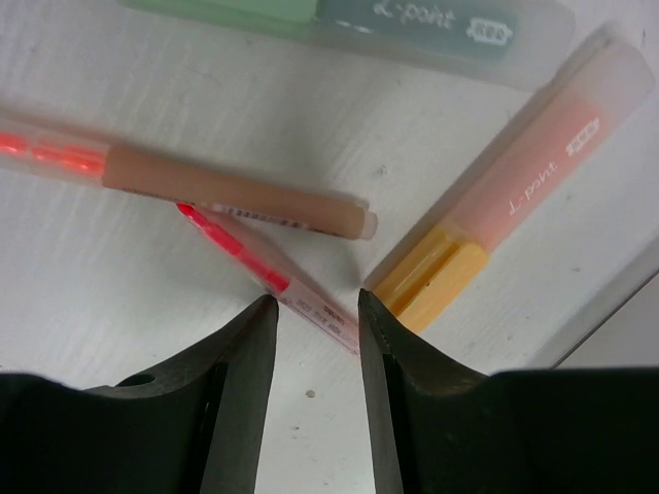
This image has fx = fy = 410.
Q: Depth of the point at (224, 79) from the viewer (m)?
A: 0.109 meters.
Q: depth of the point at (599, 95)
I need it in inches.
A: It's about 5.0 inches away.
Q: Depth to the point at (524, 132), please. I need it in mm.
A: It's roughly 133 millimeters from the lens.
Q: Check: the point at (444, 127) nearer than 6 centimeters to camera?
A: No
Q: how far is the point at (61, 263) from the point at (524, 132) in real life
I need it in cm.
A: Somewhere around 15.5 centimeters.
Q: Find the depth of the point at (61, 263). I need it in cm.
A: About 12.6 centimeters.
